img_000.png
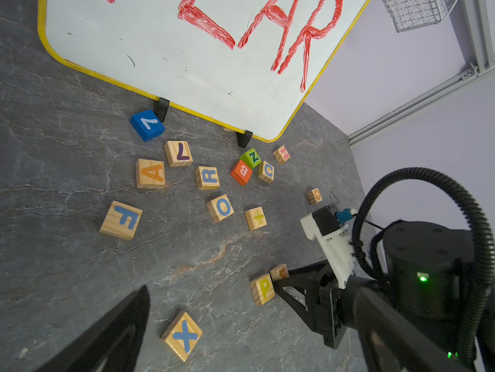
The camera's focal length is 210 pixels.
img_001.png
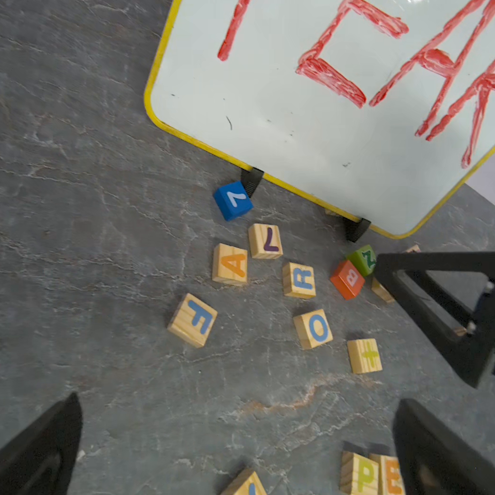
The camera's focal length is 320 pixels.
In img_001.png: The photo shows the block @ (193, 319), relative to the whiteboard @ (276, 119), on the left.
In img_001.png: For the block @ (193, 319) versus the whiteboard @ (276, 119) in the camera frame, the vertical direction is down.
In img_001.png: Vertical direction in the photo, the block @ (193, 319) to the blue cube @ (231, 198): up.
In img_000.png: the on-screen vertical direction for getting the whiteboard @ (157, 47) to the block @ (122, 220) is down
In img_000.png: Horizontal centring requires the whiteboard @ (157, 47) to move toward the right.
